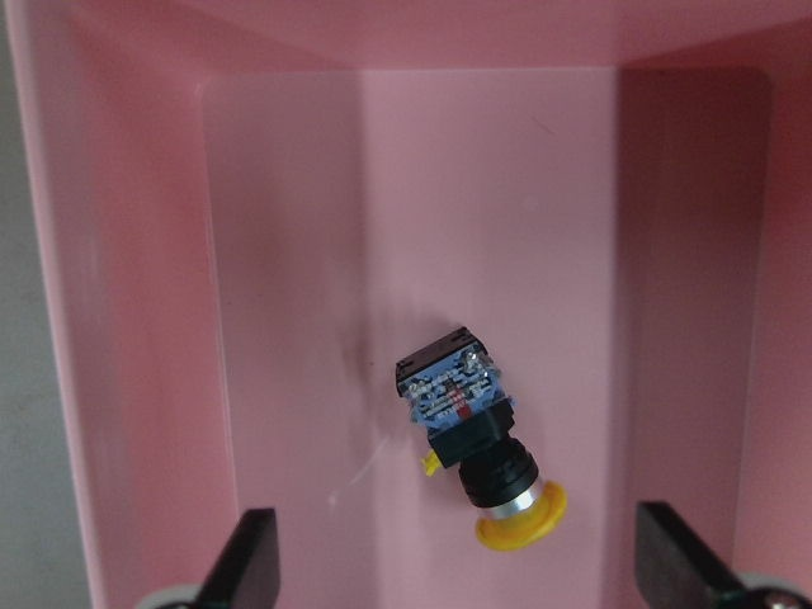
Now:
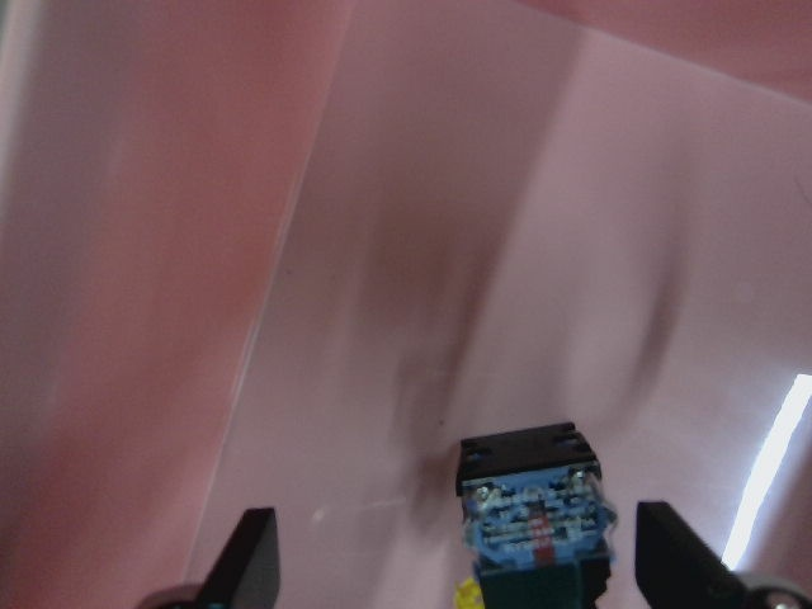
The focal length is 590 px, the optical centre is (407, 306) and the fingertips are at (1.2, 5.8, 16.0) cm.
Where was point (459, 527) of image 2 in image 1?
[408, 416]
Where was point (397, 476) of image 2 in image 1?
[360, 404]
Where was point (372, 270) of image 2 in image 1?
[284, 282]
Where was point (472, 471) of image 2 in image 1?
[403, 376]
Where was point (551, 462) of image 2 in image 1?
[449, 352]
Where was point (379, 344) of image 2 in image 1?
[310, 331]
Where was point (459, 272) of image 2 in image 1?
[343, 261]
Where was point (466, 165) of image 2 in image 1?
[319, 188]
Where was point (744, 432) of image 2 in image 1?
[568, 292]
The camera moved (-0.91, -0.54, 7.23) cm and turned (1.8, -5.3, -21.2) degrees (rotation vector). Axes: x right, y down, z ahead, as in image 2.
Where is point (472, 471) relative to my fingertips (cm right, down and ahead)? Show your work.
Same point in image 1: (403, 376)
Lens distortion: small
Corrected for the turn = (403, 376) rotated by (-1.8, 5.3, 21.2) degrees = (428, 398)
Shift in y = 398 − 471 = -73 px
Pixels from centre = 398 − 306 = 92 px
Depth = (focal length × move down − pixels from centre × move ahead) / shift = (590 × (-0.54) − 92 × 7.23) / (-73) = (-318.6 − 665.16) / (-73) = -983.76 / (-73) = 13.5 cm
Right of the camera = (x − centre x) × depth / focal length = (472 − 407) × 13.5 / 590 = 1.5 cm
Down from the camera = (y − centre y) × depth / focal length = (471 − 306) × 13.5 / 590 = 3.8 cm
From the fingertips = (right, down, depth) − fingertips = (1.5, 3.8, 13.5) − (1.2, 5.8, 16.0) = (0.3, -2.0, -2.5) cm
Between the fingers? no
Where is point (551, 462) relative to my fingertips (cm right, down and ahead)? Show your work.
Same point in image 1: (449, 352)
Lens distortion: small
Corrected for the turn = (449, 352) rotated by (-1.8, 5.3, 21.2) degrees = (480, 393)
Shift in x = 480 − 551 = -71 px
Pixels from centre = 480 − 407 = 73 px
Depth = (focal length × move right − pixels from centre × move ahead) / shift = (590 × (-0.91) − 73 × 7.23) / (-71) = (-536.9 − 527.79) / (-71) = -1064.69 / (-71) = 15.0 cm
Right of the camera = (x − centre x) × depth / focal length = (551 − 407) × 15.0 / 590 = 3.7 cm
Down from the camera = (y − centre y) × depth / focal length = (462 − 306) × 15.0 / 590 = 4.0 cm
From the fingertips = (right, down, depth) − fingertips = (3.7, 4.0, 15.0) − (1.2, 5.8, 16.0) = (2.5, -1.8, -1.0) cm
Between the fingers? no
